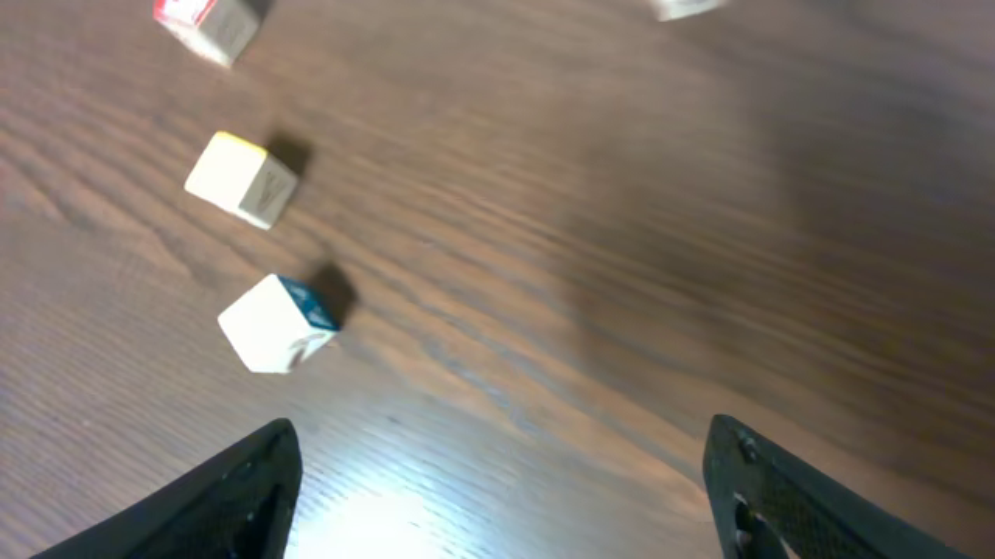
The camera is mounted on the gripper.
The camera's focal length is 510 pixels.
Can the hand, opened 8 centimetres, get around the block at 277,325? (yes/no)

Yes.

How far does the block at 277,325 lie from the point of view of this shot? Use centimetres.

Roughly 20.7 centimetres.

